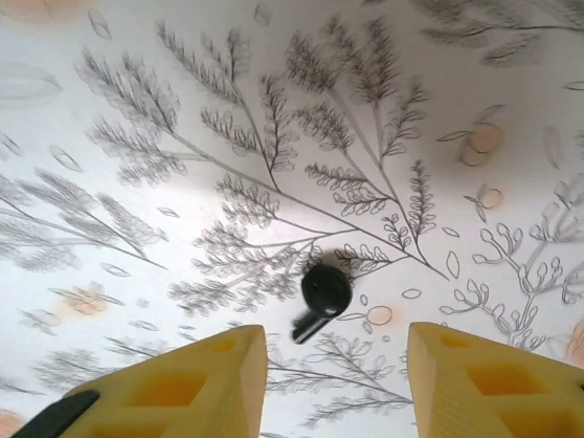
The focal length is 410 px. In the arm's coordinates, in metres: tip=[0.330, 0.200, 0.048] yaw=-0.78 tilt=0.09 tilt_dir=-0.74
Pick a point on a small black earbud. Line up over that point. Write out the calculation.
Small black earbud: at (326, 286)
Going straight down, the gripper lands at: (324, 249)
Offset right in the picture: about 0.000 m
Offset up in the picture: about -0.008 m
Picture right, in the arm's axes = (cos(yaw), sin(yaw)) = (cos(-0.78), sin(-0.78)) = (0.711, -0.703)
Picture up, in the arm's axes = (-sin(yaw), cos(yaw)) = (0.703, 0.711)
Move = offset right * picture right + offset up * picture up = 0.000 * (0.711, -0.703) + (-0.008) * (0.703, 0.711) = (-0.006, -0.006) m
Goal = tip + move = (0.330, 0.200) + (-0.006, -0.006) = (0.324, 0.194) m
Distance to move = sqrt((-0.006)^2 + (-0.006)^2) = 0.008 m
Lined up before moving (within 0.02 m)? 0.008 < 0.02, so yes
